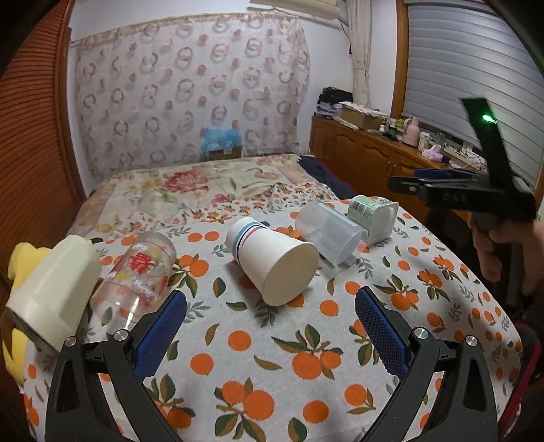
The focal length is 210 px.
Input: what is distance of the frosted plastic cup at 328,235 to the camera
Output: Approximately 23.6 cm.
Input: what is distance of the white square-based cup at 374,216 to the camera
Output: Approximately 26.3 cm.
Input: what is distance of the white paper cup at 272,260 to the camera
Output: Approximately 17.1 cm.
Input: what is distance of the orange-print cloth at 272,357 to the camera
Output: Approximately 15.9 cm.
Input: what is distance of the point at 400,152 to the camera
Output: Approximately 116.9 cm.
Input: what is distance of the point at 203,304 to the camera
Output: Approximately 19.9 cm.
